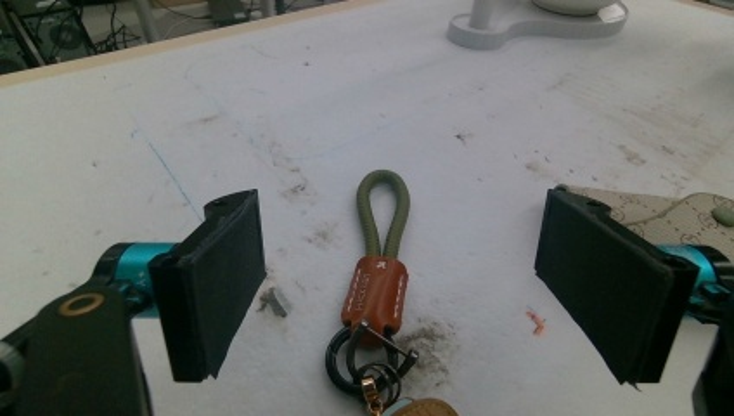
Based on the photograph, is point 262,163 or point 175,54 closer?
point 262,163

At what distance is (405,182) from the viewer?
226mm

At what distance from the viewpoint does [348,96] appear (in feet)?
0.963

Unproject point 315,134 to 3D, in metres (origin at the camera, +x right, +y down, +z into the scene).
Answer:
(-0.035, -0.050, 0.256)

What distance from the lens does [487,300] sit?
0.563 ft

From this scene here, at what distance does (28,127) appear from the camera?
248 millimetres

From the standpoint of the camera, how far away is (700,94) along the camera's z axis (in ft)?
1.066

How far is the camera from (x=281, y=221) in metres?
0.200

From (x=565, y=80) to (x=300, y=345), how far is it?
0.319m

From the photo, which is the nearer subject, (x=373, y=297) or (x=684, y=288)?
(x=684, y=288)

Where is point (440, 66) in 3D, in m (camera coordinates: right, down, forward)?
(0.066, -0.127, 0.338)

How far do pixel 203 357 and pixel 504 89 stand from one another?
31.1cm

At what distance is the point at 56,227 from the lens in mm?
189

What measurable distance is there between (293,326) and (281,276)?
2.7 centimetres

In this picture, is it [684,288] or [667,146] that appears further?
[667,146]

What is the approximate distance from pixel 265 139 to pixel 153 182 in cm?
7.3

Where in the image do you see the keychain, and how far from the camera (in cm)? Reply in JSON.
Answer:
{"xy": [381, 260], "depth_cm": 17.1}

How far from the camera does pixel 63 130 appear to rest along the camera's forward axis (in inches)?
9.74
